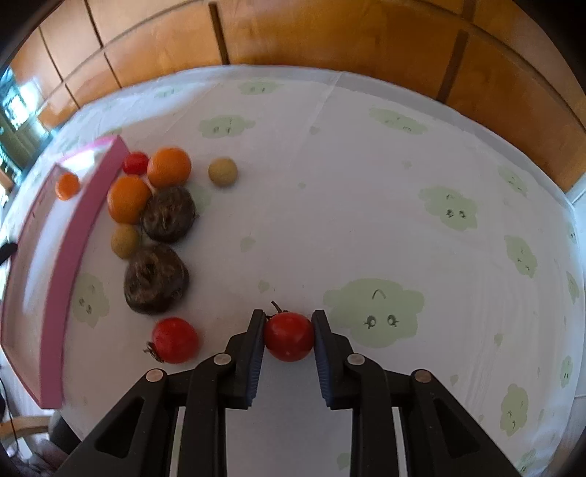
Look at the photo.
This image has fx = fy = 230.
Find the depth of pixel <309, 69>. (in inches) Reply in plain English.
By my estimate, pixel <309, 69> is 10.0 in from the camera.
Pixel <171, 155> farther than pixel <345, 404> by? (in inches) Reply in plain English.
The extra depth of pixel <171, 155> over pixel <345, 404> is 3.3 in.
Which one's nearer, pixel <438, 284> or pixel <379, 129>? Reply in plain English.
Between pixel <438, 284> and pixel <379, 129>, the one more in the foreground is pixel <438, 284>.
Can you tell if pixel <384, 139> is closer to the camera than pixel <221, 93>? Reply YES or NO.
YES.
